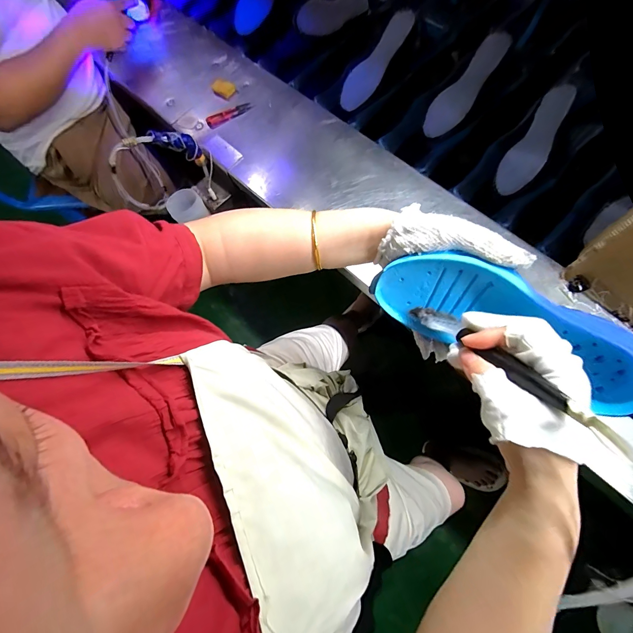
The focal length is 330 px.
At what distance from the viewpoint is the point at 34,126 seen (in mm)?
836

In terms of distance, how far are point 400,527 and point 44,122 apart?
120.2 cm

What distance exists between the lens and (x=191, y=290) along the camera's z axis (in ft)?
1.070

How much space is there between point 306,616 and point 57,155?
114.2cm

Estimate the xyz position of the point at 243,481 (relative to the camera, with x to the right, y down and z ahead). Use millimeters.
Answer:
(-47, 107, 215)

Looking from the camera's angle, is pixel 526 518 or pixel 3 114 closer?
pixel 526 518

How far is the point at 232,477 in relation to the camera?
0.698ft

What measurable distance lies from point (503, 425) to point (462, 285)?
13.7 centimetres

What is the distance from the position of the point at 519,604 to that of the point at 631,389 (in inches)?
7.57

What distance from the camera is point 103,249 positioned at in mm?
230

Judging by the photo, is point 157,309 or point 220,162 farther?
point 220,162

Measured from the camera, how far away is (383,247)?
0.321m

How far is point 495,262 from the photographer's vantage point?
10.97 inches

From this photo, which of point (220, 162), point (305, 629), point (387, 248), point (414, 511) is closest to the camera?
point (305, 629)

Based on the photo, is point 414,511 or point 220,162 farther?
point 220,162

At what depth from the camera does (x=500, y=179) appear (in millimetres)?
647

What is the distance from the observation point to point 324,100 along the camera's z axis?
794mm

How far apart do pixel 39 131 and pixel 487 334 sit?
44.63 inches

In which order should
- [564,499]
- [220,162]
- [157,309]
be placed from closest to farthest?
[564,499], [157,309], [220,162]

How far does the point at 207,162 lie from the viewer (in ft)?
2.332

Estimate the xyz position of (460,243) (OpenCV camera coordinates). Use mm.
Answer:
(125, -63, 288)

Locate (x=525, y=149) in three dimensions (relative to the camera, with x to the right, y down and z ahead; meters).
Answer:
(0.397, -0.316, 0.628)
